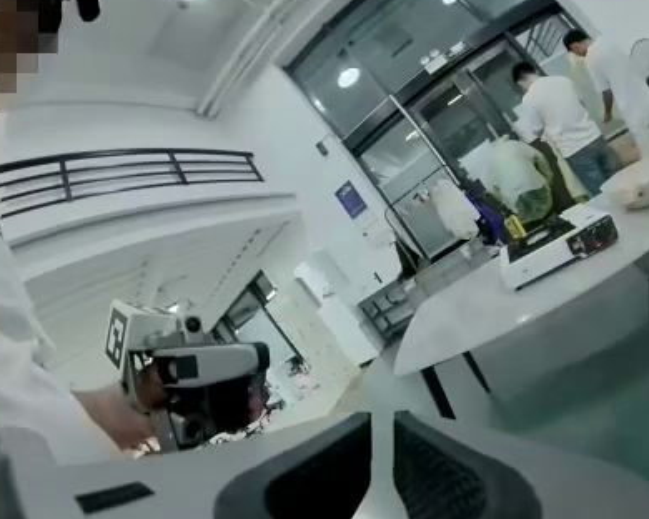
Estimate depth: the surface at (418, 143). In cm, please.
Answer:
The surface at (418, 143) sits about 306.3 centimeters away.
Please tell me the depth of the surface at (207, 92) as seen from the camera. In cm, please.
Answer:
Roughly 375.8 centimeters.
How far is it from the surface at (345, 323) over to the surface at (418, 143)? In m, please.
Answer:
I'd say 2.624 meters.
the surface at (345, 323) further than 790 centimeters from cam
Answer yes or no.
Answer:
No
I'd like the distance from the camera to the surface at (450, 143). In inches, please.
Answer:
110.0 inches or so.
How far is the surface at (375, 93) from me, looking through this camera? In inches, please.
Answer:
It's about 126.6 inches away.
